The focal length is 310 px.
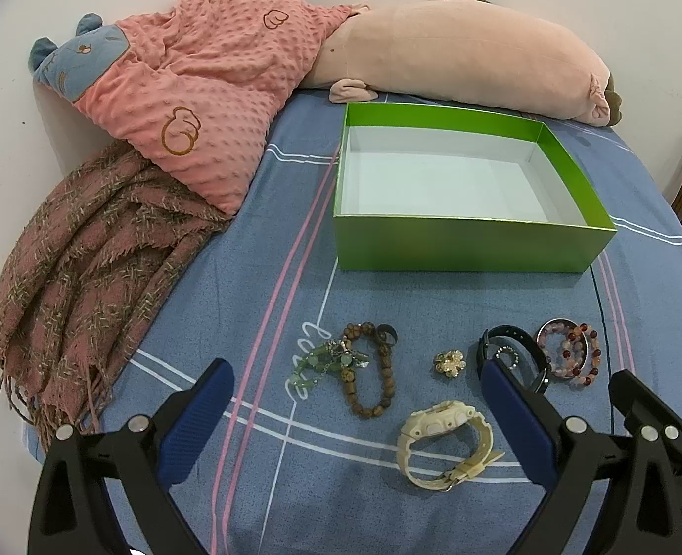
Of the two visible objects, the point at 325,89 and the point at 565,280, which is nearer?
the point at 565,280

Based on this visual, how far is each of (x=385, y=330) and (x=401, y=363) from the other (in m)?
0.03

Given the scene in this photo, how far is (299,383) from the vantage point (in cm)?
22.6

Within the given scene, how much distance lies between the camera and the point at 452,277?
0.888 ft

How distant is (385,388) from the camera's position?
216 millimetres

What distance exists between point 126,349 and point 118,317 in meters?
0.03

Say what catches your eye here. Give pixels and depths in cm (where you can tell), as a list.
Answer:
- empty green box (470,249): 24.3 cm
- gold flower brooch (450,362): 21.4 cm
- pink dotted pillow (193,93): 29.0 cm
- cream watch (443,437)
- brown woven scarf (84,277)
- black watch (515,351): 22.1 cm

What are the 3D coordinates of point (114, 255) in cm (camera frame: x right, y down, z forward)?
(-21.7, -2.0, 23.1)

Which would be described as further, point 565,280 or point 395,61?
point 395,61

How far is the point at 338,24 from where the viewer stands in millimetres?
447

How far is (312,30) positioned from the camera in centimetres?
43.0

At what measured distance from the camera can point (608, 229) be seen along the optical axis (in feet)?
0.66

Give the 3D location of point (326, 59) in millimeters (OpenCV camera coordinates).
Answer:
(-32, -402, 459)

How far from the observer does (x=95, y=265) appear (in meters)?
0.23

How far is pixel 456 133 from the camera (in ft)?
1.14

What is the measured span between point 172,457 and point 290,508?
158mm

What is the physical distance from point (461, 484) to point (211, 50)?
1.932 ft

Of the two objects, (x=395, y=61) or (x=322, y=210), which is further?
(x=395, y=61)
